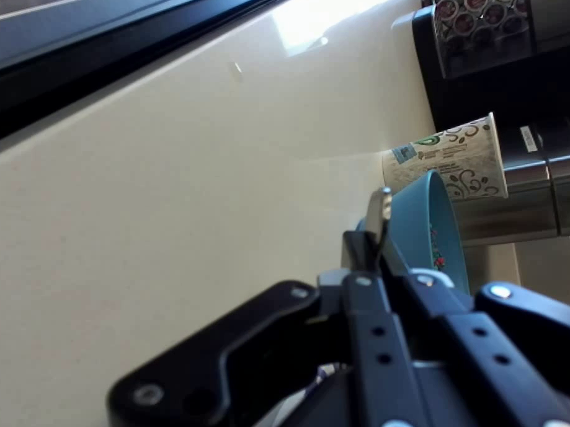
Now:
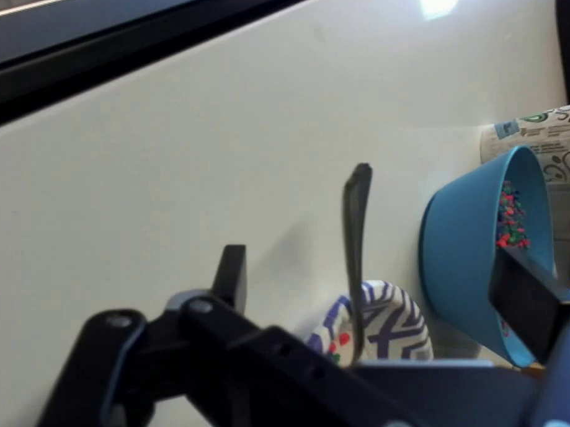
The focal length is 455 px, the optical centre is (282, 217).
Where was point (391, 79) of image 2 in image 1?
[306, 116]
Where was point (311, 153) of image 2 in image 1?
[248, 206]
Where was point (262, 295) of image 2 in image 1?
hidden
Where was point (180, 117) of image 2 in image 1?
[105, 188]
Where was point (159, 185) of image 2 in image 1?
[89, 281]
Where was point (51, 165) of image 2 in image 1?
out of view
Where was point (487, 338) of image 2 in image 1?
hidden
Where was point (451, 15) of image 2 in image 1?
[342, 50]
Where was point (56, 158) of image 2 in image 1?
out of view
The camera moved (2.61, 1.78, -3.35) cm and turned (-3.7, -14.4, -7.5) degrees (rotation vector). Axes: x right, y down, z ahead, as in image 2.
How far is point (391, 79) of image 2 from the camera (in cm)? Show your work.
Same point in image 1: (306, 116)
Lens distortion: small
Corrected for the turn = (306, 116) rotated by (3.7, 14.4, 7.5) degrees = (442, 91)
Parallax in x = 442 − 391 = 51 px
Pixels from centre = 442 − 282 = 160 px
Depth = (focal length × move right − pixels from centre × move ahead) / parallax = (455 × 2.61 − 160 × (-3.35)) / 51 = (1187.55 − (-536)) / 51 = 1723.55 / 51 = 33.8 cm
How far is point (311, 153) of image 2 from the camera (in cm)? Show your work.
Same point in image 1: (248, 206)
Lens distortion: small
Corrected for the turn = (248, 206) rotated by (3.7, 14.4, 7.5) degrees = (367, 179)
Parallax in x = 367 − 311 = 56 px
Pixels from centre = 367 − 282 = 85 px
Depth = (focal length × move right − pixels from centre × move ahead) / parallax = (455 × 2.61 − 85 × (-3.35)) / 56 = (1187.55 − (-284.75)) / 56 = 1472.3 / 56 = 26.3 cm
